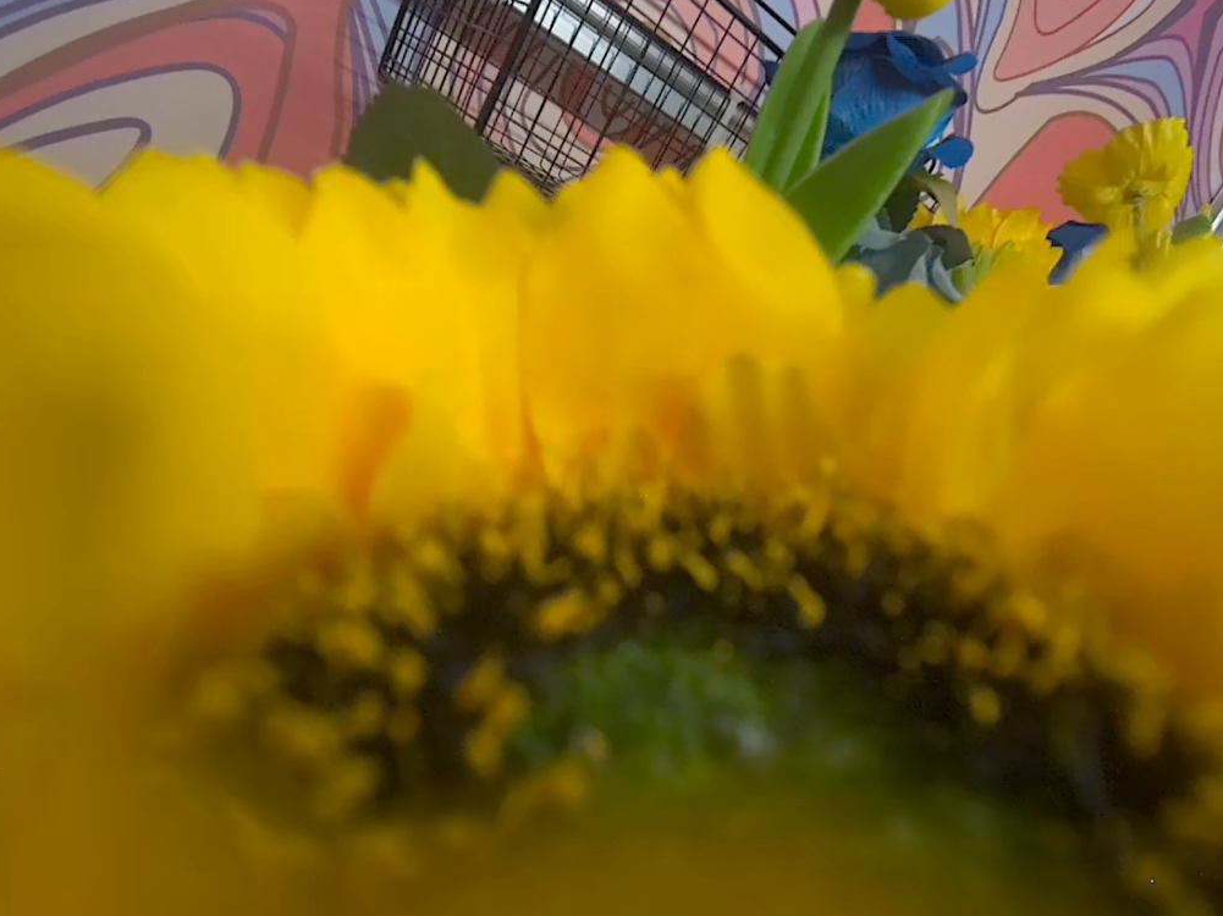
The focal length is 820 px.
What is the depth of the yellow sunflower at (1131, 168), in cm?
43.4
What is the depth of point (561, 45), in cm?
43.2
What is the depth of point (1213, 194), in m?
0.803
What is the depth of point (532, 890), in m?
0.071
